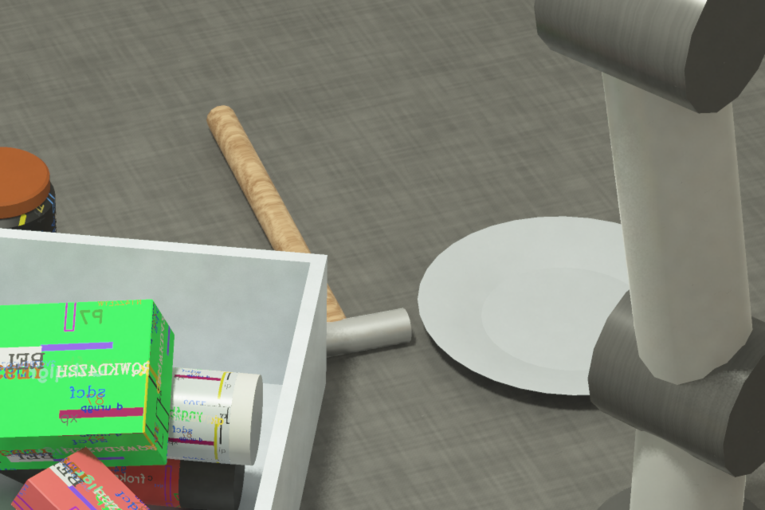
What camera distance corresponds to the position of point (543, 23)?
83.51 inches

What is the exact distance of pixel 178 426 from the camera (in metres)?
2.430

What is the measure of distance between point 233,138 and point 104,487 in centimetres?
58.7

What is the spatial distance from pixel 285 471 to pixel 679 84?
488 mm

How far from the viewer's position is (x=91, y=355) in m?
2.373

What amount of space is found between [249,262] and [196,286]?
1.88 inches

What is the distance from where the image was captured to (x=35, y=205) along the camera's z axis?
2636 mm

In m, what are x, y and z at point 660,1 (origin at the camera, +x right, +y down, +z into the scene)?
(0.166, -0.151, 2.063)

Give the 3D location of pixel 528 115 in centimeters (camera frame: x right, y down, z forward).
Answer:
(12.5, -12.0, 295.9)

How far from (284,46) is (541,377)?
1.741ft

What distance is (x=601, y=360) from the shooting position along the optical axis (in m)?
2.354

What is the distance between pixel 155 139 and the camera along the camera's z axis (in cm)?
291.8

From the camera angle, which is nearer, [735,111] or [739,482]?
[739,482]

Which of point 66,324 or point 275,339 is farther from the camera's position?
point 275,339

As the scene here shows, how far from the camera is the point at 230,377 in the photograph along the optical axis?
244.5cm

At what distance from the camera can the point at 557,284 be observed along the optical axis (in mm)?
2751

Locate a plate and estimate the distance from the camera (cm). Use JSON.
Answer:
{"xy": [527, 300], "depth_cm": 273.3}
